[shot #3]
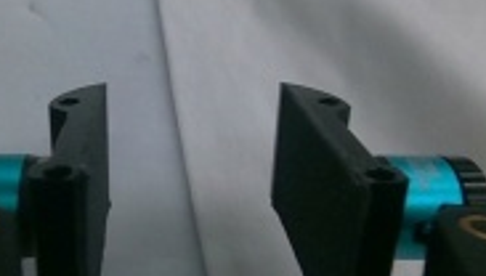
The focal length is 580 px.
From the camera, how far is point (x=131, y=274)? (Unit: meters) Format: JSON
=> {"result_m": 0.139}
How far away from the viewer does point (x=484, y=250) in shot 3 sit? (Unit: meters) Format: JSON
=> {"result_m": 0.074}
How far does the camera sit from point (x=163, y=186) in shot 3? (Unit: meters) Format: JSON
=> {"result_m": 0.148}
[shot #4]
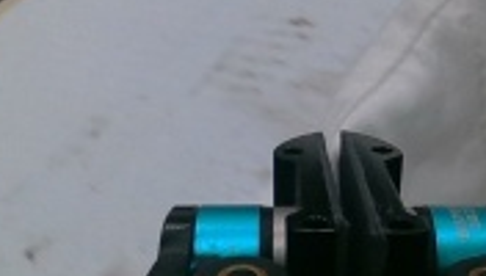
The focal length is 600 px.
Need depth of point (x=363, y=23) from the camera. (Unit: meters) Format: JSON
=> {"result_m": 0.309}
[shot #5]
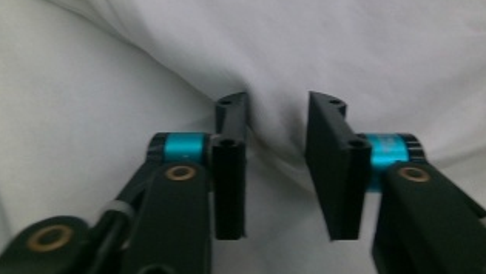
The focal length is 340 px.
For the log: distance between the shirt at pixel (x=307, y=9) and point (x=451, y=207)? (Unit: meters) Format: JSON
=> {"result_m": 0.118}
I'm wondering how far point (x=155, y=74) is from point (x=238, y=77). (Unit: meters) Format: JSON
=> {"result_m": 0.031}
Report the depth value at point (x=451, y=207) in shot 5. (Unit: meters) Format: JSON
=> {"result_m": 0.063}
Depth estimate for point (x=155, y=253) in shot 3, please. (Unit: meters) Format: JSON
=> {"result_m": 0.143}
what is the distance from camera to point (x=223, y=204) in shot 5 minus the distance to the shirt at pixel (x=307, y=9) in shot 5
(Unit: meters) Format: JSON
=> {"result_m": -0.071}
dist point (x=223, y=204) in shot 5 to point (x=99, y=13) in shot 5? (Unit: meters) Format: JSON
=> {"result_m": 0.080}
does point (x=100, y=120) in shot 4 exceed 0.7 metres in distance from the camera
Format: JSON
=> {"result": false}
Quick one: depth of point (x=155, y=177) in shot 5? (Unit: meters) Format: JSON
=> {"result_m": 0.071}
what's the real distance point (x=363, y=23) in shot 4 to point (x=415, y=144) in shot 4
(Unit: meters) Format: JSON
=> {"result_m": 0.154}
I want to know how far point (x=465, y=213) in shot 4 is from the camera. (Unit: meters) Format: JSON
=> {"result_m": 0.089}
